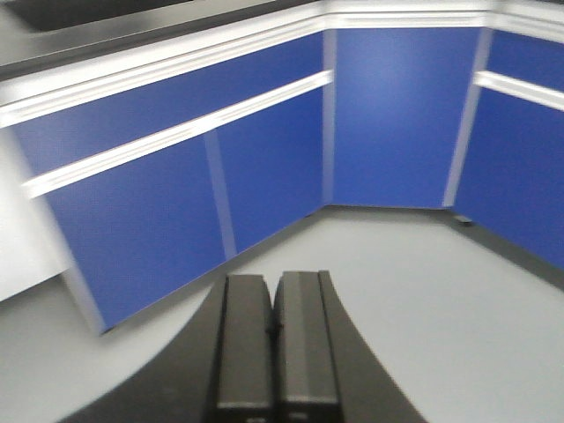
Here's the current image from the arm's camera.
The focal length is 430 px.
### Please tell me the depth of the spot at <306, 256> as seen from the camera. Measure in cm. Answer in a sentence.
From the lens, the spot at <306, 256> is about 135.3 centimetres away.

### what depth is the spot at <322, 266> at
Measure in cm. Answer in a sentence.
The distance between the lens and the spot at <322, 266> is 131.9 centimetres.

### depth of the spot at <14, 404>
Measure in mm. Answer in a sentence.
The estimated depth of the spot at <14, 404> from the camera is 1016 millimetres.

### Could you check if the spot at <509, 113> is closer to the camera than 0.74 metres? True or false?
false

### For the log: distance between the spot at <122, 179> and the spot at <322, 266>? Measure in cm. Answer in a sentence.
The spot at <322, 266> lies at a distance from the spot at <122, 179> of about 66.9 centimetres.

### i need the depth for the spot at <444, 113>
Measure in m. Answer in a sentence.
Along the camera's viewing axis, the spot at <444, 113> is 1.201 metres out.

